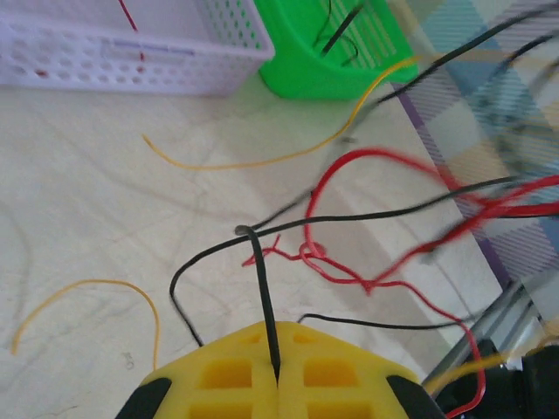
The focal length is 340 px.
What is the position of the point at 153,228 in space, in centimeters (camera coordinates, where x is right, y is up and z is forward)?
(-10.3, -1.5, 29.2)

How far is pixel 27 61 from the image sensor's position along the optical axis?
0.823 ft

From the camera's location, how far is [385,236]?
0.466m

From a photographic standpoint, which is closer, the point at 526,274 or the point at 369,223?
the point at 369,223

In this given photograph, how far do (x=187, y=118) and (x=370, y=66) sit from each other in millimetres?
343

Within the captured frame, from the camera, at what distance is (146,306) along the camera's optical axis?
0.868 ft

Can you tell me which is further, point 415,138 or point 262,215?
point 415,138

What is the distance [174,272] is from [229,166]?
0.428 feet

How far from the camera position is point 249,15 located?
0.361 m

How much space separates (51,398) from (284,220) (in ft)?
0.810

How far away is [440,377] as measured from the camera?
411 millimetres

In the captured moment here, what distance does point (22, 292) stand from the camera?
0.225 m

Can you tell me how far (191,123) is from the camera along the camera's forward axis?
0.359 meters

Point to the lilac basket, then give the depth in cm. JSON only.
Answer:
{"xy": [131, 61], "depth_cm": 28.5}

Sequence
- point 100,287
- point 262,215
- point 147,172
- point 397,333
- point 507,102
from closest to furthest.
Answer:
1. point 100,287
2. point 147,172
3. point 262,215
4. point 397,333
5. point 507,102

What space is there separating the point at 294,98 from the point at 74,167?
0.290m

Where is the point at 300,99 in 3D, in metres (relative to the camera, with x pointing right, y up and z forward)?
(0.036, 0.155, 0.480)

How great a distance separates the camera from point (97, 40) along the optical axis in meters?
0.248

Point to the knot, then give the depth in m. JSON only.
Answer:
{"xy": [310, 253], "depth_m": 0.377}
